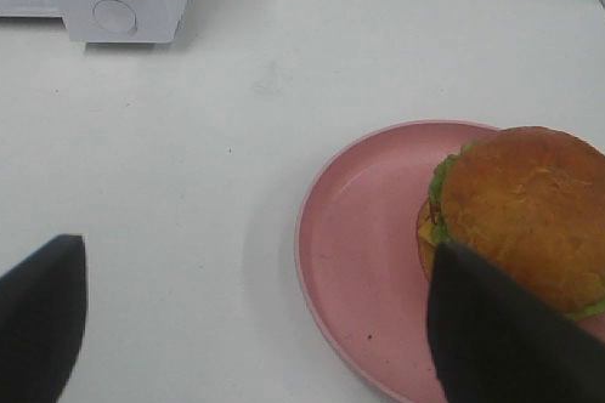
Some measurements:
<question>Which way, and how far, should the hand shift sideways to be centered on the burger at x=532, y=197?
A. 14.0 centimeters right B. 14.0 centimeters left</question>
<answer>A</answer>
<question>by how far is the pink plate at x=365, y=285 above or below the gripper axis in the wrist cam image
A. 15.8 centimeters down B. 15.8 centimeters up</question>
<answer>A</answer>
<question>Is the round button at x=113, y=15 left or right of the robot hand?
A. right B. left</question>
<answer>B</answer>
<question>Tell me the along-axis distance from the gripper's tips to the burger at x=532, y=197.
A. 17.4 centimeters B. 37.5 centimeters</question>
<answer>A</answer>
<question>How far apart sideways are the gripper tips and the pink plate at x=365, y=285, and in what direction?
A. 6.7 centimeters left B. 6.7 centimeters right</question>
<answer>B</answer>
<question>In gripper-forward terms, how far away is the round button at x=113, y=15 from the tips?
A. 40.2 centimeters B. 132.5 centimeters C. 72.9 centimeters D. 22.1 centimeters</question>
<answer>A</answer>
